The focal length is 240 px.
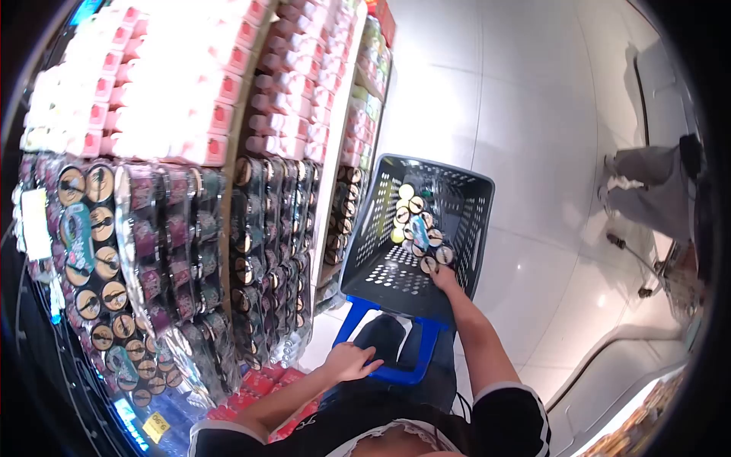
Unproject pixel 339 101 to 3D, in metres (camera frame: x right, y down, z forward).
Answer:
(-0.052, -0.420, 0.709)

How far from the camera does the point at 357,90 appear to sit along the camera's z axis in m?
0.831

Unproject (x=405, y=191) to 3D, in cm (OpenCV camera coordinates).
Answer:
(21.6, -15.2, 98.3)

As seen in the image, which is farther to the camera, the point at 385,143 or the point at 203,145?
the point at 385,143

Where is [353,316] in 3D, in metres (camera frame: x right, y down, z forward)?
(-0.005, 0.237, 0.585)

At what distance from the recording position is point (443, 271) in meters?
0.629

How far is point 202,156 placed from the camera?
0.322 meters

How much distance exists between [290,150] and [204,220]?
11.67 inches

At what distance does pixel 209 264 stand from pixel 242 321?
0.242m

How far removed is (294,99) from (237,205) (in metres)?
0.316

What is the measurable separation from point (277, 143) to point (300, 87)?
0.175 m

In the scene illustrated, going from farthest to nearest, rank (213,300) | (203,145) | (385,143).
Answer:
(385,143), (213,300), (203,145)

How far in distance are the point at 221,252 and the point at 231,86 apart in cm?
32.3

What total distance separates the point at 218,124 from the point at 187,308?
345mm

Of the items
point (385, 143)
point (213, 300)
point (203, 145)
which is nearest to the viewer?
point (203, 145)

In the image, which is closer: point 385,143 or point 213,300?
point 213,300

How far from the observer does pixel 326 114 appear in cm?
67.9

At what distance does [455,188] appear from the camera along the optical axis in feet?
3.311

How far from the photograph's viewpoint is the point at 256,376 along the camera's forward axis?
141.2 centimetres

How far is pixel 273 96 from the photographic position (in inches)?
19.56

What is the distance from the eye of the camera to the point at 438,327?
0.564m

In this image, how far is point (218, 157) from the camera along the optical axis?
1.181ft
